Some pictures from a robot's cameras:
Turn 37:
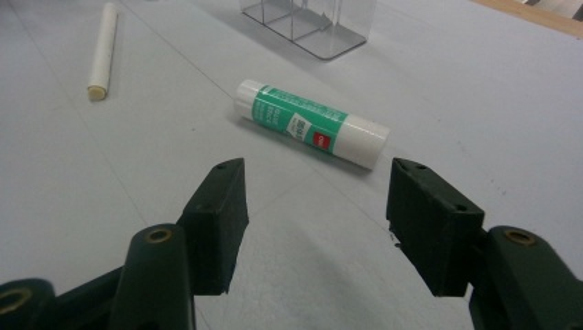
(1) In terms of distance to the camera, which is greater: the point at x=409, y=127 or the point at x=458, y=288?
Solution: the point at x=409, y=127
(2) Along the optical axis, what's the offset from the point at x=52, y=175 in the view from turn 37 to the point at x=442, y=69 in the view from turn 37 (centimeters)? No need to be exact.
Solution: 7 centimetres
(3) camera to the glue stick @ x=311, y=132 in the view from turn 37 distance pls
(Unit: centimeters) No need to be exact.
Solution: 17 centimetres
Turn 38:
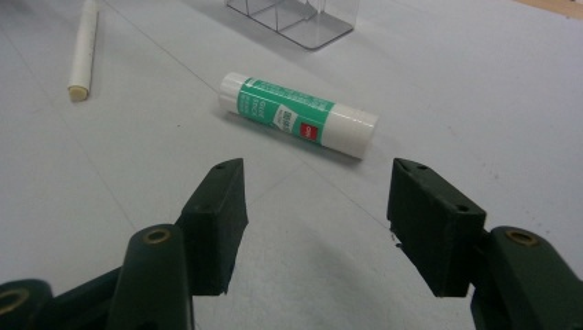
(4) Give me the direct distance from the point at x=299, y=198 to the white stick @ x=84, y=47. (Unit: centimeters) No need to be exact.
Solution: 22 centimetres
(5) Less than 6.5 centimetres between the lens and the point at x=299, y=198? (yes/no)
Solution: no
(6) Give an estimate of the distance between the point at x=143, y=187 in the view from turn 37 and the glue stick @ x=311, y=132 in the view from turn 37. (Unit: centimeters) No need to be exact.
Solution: 10 centimetres
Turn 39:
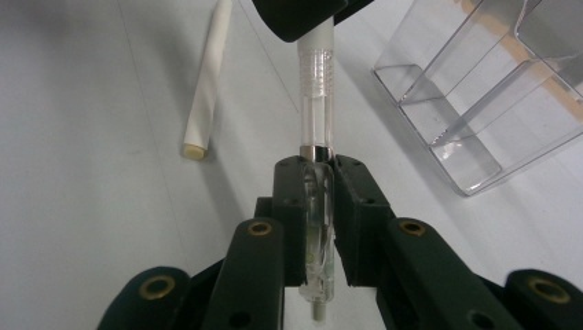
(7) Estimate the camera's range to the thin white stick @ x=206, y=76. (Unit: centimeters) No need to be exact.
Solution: 18 centimetres
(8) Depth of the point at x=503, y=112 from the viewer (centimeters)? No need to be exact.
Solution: 17 centimetres
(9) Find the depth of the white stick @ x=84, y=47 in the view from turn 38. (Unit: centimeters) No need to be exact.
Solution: 24 centimetres
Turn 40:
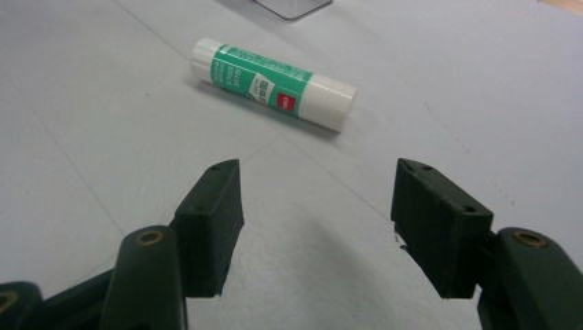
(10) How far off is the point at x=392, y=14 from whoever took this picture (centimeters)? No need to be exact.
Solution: 25 centimetres
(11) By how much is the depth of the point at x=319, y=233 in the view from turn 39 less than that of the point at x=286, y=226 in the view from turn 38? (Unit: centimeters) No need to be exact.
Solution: 6 centimetres
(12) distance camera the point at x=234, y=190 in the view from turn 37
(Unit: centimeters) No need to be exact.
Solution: 9 centimetres
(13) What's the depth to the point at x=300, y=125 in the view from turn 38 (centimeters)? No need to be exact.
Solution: 17 centimetres
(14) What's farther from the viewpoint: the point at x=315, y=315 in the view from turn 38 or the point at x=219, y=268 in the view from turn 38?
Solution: the point at x=315, y=315 in the view from turn 38
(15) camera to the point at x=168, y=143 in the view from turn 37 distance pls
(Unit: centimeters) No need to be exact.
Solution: 19 centimetres
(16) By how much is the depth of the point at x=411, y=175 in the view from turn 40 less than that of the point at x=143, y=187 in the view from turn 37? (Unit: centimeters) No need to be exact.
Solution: 8 centimetres
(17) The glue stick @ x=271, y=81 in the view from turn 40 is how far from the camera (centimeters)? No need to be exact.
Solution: 16 centimetres
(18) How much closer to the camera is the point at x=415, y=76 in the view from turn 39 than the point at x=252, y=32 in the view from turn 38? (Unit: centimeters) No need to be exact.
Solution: 5 centimetres
